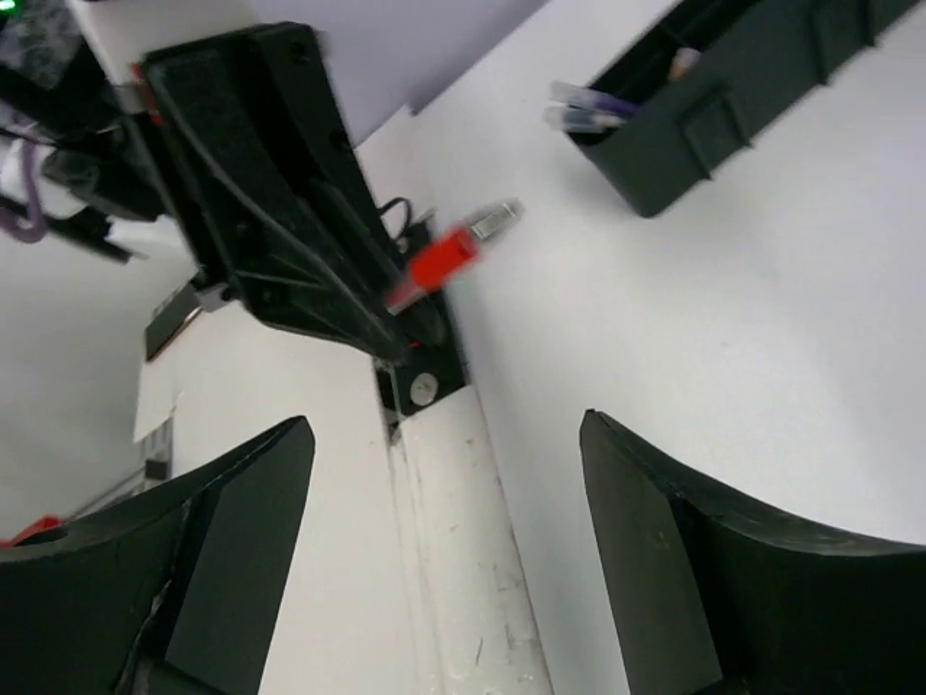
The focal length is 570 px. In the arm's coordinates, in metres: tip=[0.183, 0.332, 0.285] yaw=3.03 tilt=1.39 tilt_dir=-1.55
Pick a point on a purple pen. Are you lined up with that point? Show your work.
Purple pen: at (565, 93)
Going straight down, the gripper lands at: (719, 544)
Error right in the picture ~ -0.009 m
Error up in the picture ~ 0.273 m
Picture right, in the arm's axes = (cos(yaw), sin(yaw)) = (cos(3.03), sin(3.03)) = (-0.994, 0.111)
Picture up, in the arm's axes = (-sin(yaw), cos(yaw)) = (-0.111, -0.994)
Move = error right * picture right + error up * picture up = -0.009 * (-0.994, 0.111) + 0.273 * (-0.111, -0.994) = (-0.021, -0.272) m
New position = tip + move = (0.183, 0.332) + (-0.021, -0.272) = (0.162, 0.060) m
Length of the move = sqrt((-0.021)**2 + (-0.272)**2) = 0.273 m
Lined up (within 0.02 m)? 0.273 >= 0.02, so no
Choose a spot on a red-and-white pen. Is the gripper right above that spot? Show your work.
Red-and-white pen: at (444, 257)
Going straight down, the gripper lands at: (719, 544)
Error right in the picture ~ 0.005 m, ignoring height (the point only appears left of the landing spot because of the viewpoint)
Error up in the picture ~ 0.048 m
Picture right, in the arm's axes = (cos(yaw), sin(yaw)) = (cos(3.03), sin(3.03)) = (-0.994, 0.111)
Picture up, in the arm's axes = (-sin(yaw), cos(yaw)) = (-0.111, -0.994)
Move = error right * picture right + error up * picture up = 0.005 * (-0.994, 0.111) + 0.048 * (-0.111, -0.994) = (-0.010, -0.047) m
New position = tip + move = (0.183, 0.332) + (-0.010, -0.047) = (0.173, 0.285) m
Length of the move = sqrt((-0.010)**2 + (-0.047)**2) = 0.048 m
Lined up (within 0.02 m)? 0.048 >= 0.02, so no
